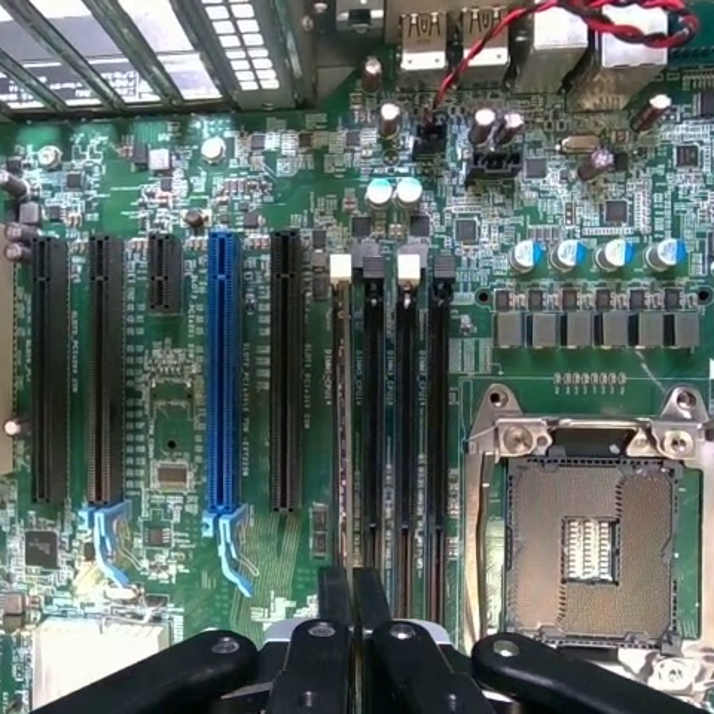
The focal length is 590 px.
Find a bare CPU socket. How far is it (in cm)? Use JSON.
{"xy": [594, 519], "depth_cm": 18.3}
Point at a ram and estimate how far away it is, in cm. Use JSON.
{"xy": [341, 415], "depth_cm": 18.9}
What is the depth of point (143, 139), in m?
0.201
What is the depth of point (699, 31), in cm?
17.2
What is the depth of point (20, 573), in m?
0.206
